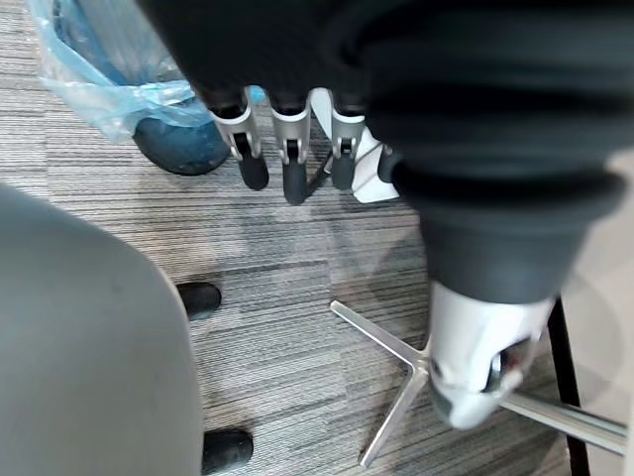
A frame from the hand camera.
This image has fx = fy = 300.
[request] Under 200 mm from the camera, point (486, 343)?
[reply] Yep
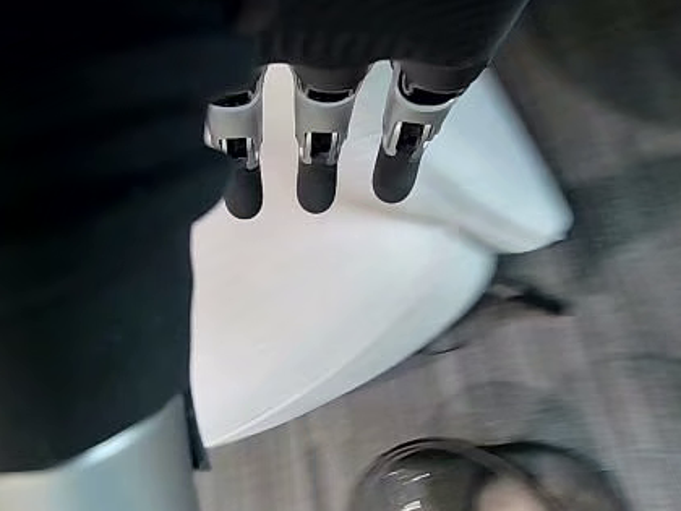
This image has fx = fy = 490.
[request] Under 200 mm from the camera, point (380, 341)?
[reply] Nope
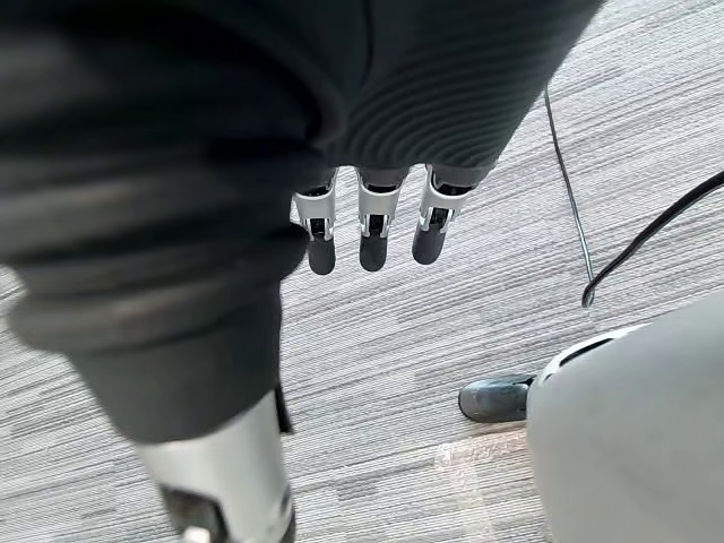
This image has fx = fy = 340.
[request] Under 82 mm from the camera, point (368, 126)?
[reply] Yep
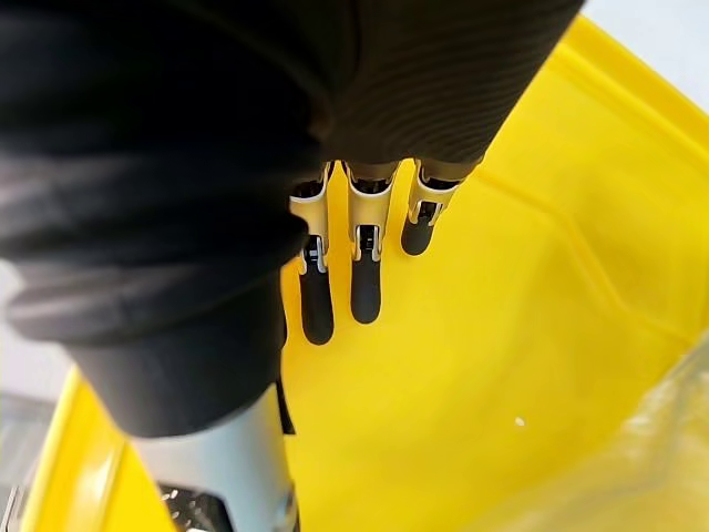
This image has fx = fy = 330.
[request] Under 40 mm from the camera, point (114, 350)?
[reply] Nope
